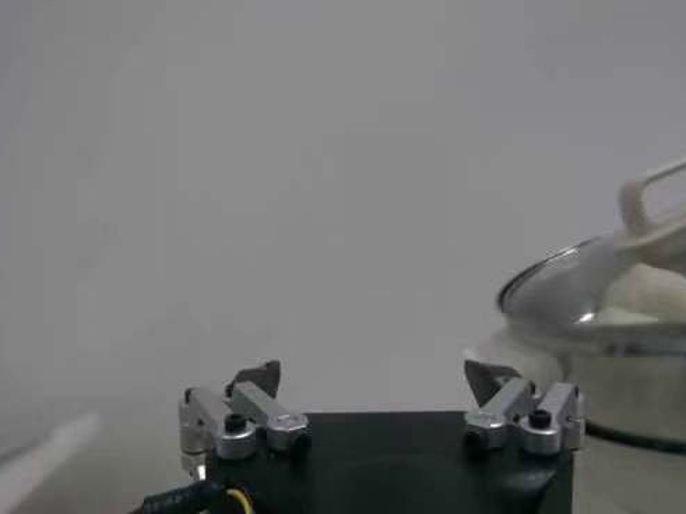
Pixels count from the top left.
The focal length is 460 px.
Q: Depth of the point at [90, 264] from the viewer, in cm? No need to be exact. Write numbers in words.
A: sixty-four centimetres
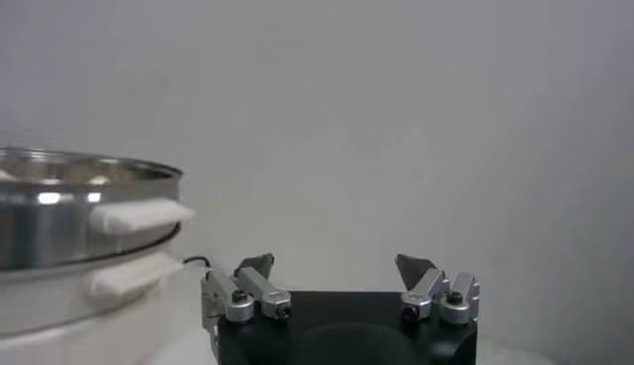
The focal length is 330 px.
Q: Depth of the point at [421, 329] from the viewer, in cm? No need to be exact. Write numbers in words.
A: fourteen centimetres
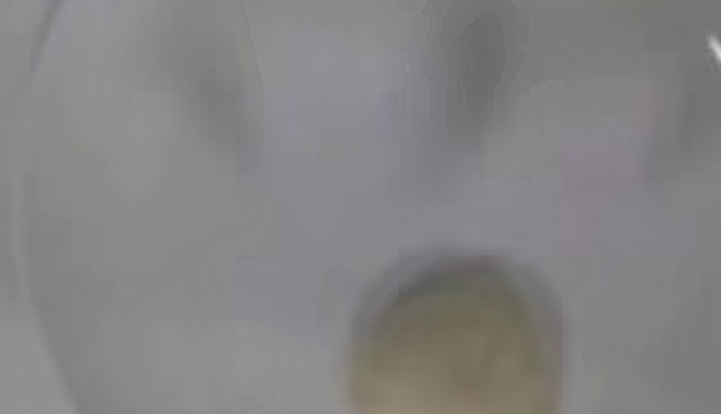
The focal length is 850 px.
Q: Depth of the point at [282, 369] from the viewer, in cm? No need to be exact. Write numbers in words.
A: thirty-three centimetres
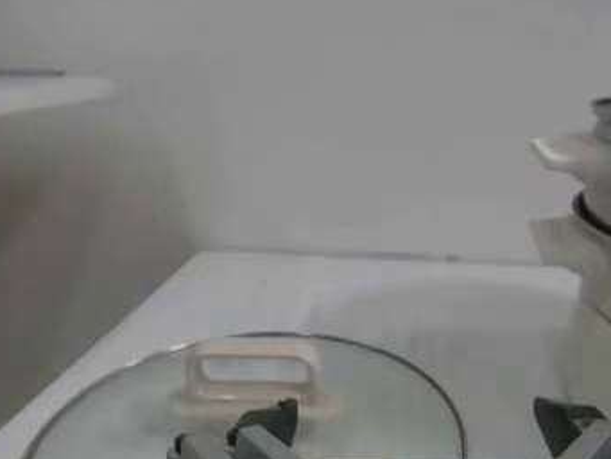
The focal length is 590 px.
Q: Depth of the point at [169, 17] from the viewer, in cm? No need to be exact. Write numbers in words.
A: seventy-four centimetres
